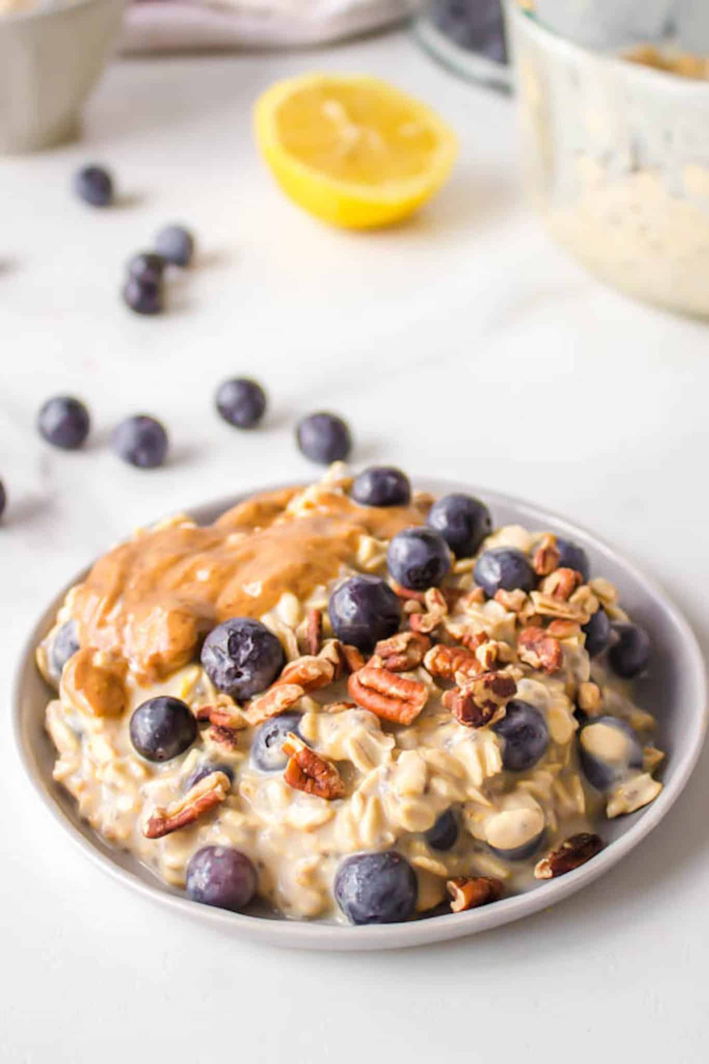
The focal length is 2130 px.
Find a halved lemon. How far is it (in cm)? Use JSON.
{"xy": [352, 148], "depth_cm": 66.4}
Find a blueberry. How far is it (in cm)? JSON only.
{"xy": [242, 656], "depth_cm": 42.5}
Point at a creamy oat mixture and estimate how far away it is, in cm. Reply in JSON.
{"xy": [344, 701], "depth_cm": 42.3}
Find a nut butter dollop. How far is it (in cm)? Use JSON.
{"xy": [221, 573], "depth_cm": 45.1}
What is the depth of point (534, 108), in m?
0.604
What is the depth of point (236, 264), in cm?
66.1
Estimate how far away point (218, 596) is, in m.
0.447
